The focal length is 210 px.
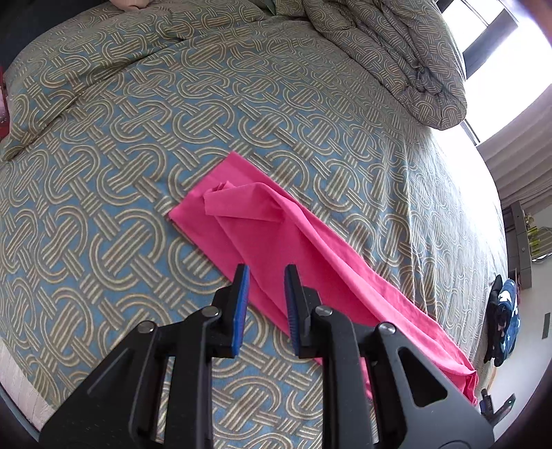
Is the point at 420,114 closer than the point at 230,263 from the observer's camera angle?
No

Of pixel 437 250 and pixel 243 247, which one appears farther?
pixel 437 250

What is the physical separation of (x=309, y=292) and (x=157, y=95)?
315mm

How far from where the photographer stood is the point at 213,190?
216 millimetres

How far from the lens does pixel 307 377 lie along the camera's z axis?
0.178 m

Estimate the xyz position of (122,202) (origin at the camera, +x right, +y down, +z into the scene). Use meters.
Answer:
(-0.151, -0.017, 0.184)

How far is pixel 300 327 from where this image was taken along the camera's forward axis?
0.073 meters

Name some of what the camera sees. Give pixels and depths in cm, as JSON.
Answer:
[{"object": "rolled duvet", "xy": [397, 59], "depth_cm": 41.3}, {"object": "pink pants", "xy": [276, 228], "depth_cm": 21.6}, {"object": "patterned bedspread", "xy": [138, 138], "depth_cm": 21.2}]

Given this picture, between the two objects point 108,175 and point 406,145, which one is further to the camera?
point 406,145

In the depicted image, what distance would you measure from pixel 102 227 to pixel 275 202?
0.181m

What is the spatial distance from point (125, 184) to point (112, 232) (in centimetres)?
5.5

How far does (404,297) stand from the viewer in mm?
250

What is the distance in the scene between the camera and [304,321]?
7.5 cm

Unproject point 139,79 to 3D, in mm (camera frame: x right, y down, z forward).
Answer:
(-202, -220, 236)

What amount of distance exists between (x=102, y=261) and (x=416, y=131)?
0.699 m

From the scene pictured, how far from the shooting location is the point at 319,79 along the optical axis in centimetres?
36.2

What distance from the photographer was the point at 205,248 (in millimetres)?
195

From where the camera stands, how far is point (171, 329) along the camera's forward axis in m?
0.070
